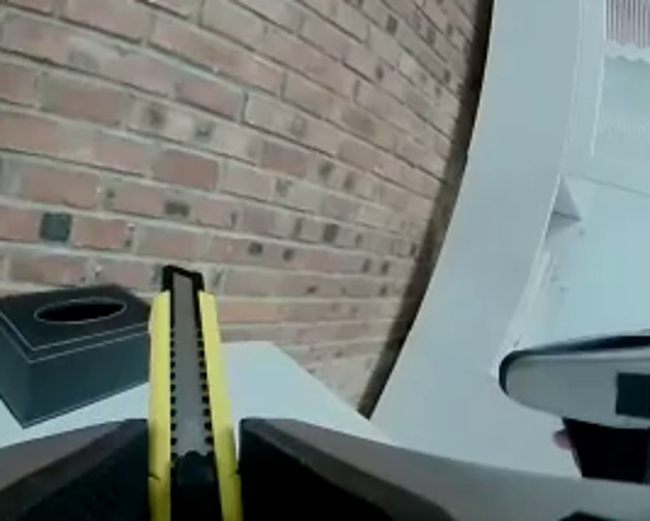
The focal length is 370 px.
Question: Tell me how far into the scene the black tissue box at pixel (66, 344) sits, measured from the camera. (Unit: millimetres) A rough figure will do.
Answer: About 279 mm.

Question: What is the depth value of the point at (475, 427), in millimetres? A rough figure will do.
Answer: About 937 mm.

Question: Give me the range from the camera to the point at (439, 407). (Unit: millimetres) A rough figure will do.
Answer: About 1002 mm.

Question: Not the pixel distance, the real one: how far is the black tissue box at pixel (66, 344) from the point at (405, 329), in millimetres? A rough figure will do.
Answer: About 1053 mm.

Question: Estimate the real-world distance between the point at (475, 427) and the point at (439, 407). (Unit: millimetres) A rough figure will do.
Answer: About 107 mm.

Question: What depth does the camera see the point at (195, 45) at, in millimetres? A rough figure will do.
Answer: About 441 mm.

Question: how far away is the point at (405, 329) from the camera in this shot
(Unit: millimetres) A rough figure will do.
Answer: About 1204 mm.

